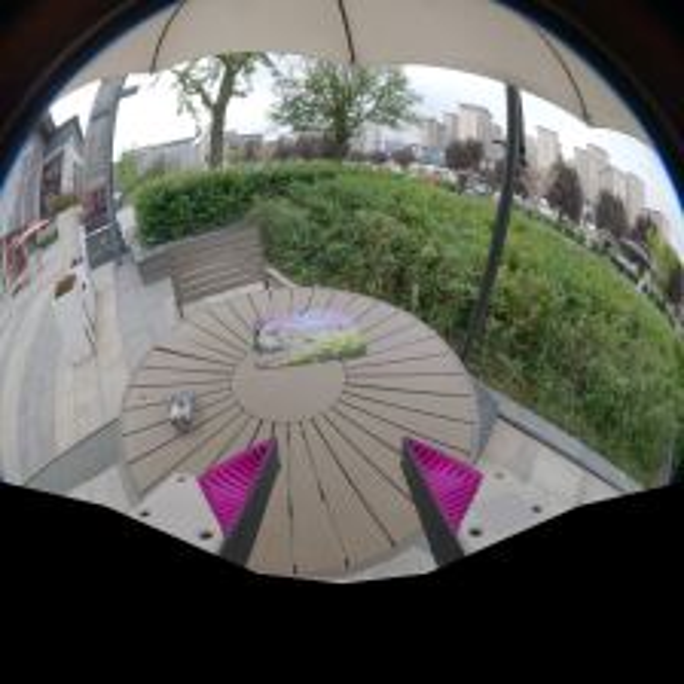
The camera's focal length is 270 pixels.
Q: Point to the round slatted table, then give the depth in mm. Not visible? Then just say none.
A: (367, 459), 418 millimeters
